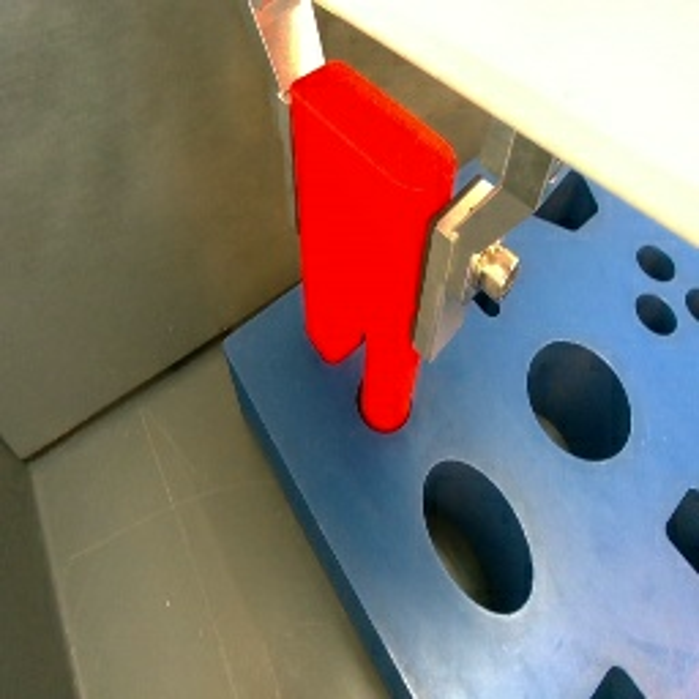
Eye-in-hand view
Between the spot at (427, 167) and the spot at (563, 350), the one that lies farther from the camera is the spot at (563, 350).
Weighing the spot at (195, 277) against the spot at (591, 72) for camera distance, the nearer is the spot at (591, 72).
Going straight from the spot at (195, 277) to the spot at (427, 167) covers 6.3 in.
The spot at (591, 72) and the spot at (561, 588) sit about 5.1 in from each other.
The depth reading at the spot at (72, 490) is 8.1 in.
